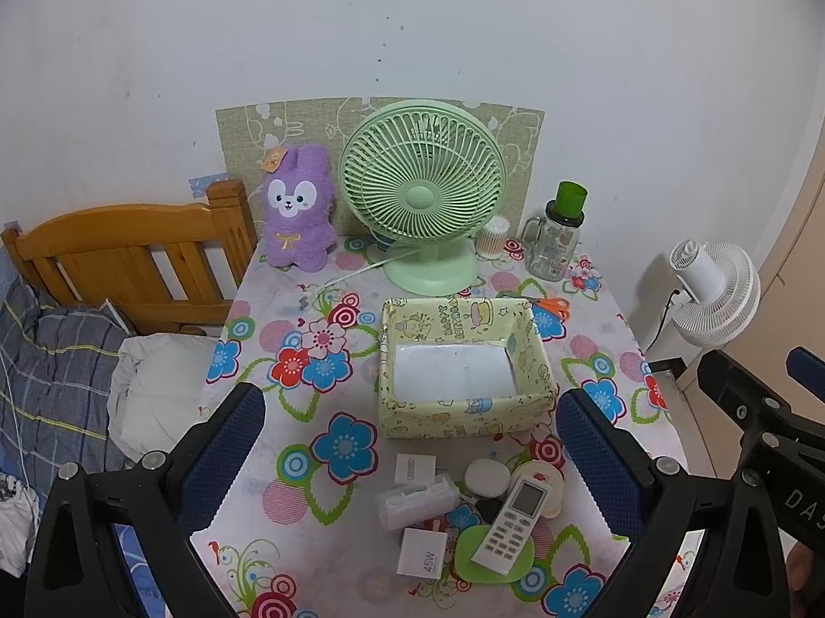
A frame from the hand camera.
**If the left arm grips the green fan at column 421, row 169 across its width and the right arm grips the white remote control at column 517, row 517 the same way, which arm's gripper is open wider, left arm or right arm?**
left arm

**Which would hide a larger part of the camera image when carried close to the lens, the white remote control at column 517, row 517 or the green fan at column 421, row 169?**
the green fan

